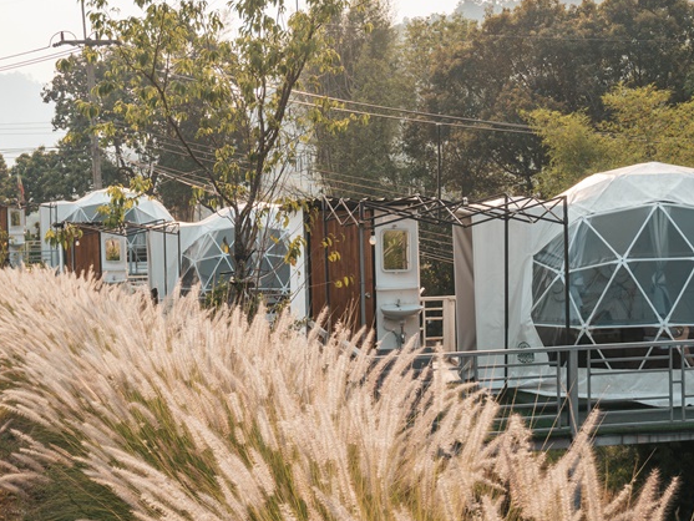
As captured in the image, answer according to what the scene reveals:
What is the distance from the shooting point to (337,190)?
36.5 m

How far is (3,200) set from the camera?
56.2 meters

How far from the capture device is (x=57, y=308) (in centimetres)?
790

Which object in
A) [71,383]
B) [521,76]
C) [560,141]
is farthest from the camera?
[521,76]

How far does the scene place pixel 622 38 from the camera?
113 feet

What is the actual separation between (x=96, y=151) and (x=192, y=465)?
94.6 ft

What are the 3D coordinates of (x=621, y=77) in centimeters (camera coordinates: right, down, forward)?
(938, -625, 3460)

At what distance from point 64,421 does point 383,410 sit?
7.65ft

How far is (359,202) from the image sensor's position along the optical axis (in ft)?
41.7

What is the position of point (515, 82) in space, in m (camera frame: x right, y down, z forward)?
(5.88, -6.21, 35.54)

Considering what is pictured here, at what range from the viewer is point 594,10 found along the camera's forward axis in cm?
3608

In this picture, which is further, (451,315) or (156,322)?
(451,315)

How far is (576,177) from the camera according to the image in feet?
88.6

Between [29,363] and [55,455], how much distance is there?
1692 millimetres

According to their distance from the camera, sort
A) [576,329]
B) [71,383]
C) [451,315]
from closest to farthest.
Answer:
[71,383] < [576,329] < [451,315]

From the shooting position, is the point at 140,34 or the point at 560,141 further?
the point at 560,141

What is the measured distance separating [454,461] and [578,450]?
0.51m

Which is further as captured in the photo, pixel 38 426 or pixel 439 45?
pixel 439 45

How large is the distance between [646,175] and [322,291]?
16.4 ft

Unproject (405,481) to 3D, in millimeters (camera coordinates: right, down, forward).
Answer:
(199, 748, 3468)

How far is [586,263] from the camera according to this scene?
12.3 metres

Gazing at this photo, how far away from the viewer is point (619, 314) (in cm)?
1184

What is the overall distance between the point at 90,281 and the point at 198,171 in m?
33.8
